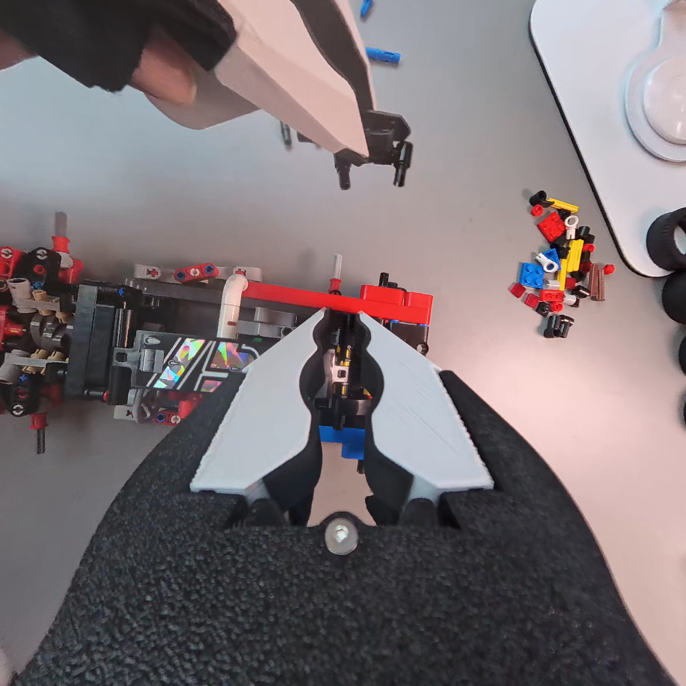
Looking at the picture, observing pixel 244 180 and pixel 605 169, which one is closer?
pixel 244 180

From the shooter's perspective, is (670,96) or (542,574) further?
(670,96)

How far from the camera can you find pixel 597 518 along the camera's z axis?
8.73 inches

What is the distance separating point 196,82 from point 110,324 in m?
0.105

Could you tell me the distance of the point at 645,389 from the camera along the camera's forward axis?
22.7 cm

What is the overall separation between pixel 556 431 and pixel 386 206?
203mm

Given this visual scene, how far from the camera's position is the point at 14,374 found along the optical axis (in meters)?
0.148

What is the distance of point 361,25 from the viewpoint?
0.204m

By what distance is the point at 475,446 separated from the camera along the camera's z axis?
72 millimetres

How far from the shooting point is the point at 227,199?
193 mm

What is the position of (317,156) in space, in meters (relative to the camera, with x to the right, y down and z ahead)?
(-0.017, -0.124, 0.200)

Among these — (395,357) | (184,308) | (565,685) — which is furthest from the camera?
(184,308)

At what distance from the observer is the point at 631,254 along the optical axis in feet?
0.728

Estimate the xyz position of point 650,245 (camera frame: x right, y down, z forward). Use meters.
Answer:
(0.228, -0.072, 0.221)

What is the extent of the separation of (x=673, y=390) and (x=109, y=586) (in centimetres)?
34.5

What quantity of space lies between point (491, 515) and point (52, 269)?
215mm

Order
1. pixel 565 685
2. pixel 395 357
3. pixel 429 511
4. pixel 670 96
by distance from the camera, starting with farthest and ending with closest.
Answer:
pixel 670 96 → pixel 395 357 → pixel 429 511 → pixel 565 685

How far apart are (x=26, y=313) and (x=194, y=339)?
105mm

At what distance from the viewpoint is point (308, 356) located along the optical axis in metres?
0.102

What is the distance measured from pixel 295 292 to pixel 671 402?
0.974 ft

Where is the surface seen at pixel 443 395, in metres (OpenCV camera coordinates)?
(0.029, 0.015, 0.087)

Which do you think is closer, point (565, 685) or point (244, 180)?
point (565, 685)

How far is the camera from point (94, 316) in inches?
5.47
